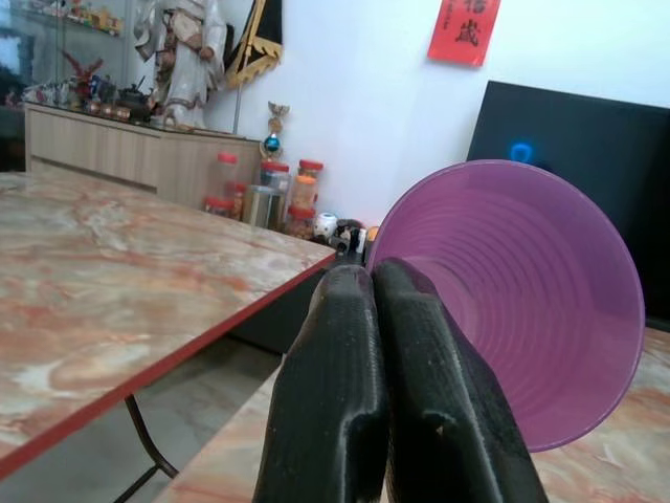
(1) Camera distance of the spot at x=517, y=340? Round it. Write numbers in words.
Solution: Fifteen centimetres.
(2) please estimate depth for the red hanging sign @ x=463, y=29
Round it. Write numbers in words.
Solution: One hundred forty-seven centimetres.
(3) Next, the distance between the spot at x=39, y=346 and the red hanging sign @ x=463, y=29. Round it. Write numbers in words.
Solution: One hundred fifty-five centimetres.
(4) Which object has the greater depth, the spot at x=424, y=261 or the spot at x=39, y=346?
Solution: The spot at x=39, y=346.
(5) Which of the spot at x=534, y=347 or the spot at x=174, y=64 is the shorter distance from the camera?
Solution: The spot at x=534, y=347.
